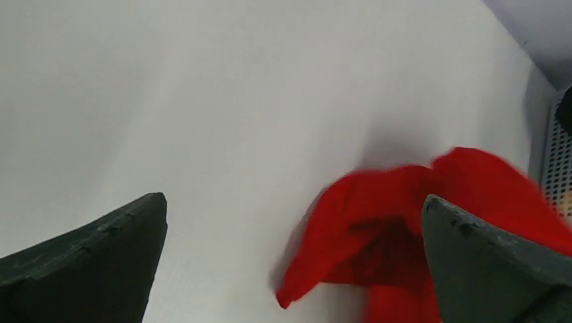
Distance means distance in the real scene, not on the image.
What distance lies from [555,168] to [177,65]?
0.643 m

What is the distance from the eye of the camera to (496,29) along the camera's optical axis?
69.3 centimetres

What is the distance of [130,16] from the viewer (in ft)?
1.132

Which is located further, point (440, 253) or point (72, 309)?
point (440, 253)

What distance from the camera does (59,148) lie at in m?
0.307

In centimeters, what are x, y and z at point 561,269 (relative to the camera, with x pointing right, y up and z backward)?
(5.3, -2.1, -8.1)

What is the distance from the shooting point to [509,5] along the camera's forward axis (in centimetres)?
69.0

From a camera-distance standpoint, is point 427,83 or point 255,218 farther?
point 427,83

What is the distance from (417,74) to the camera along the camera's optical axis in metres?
0.556

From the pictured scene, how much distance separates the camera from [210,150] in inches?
14.76

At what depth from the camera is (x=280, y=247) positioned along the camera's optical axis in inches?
16.04

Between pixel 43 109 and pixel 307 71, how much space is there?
249mm

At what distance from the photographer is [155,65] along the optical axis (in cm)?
35.4

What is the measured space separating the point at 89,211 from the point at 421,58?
1.458 feet

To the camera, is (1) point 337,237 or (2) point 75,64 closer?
(2) point 75,64

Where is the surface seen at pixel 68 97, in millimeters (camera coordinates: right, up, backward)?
(-159, 47, -313)

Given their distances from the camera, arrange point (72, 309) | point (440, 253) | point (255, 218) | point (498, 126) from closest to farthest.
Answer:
point (72, 309) < point (440, 253) < point (255, 218) < point (498, 126)

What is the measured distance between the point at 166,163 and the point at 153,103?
0.050 m

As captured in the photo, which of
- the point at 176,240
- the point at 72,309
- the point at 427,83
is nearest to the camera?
the point at 72,309

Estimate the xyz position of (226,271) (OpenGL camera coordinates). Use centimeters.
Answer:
(-5.1, -9.5, -37.3)

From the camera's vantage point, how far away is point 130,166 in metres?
0.335

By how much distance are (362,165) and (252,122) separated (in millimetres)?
148

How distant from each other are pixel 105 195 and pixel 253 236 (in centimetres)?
13.2
